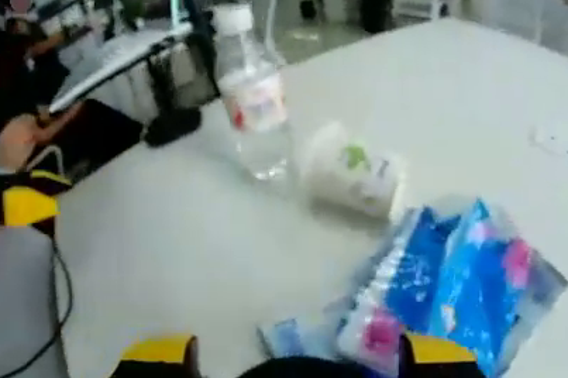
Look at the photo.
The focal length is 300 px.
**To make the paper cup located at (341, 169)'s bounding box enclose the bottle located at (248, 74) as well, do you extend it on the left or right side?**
Left.

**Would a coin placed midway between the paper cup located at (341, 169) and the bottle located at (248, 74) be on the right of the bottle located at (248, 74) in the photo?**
Yes.

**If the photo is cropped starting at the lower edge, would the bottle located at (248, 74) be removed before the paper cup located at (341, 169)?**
No.

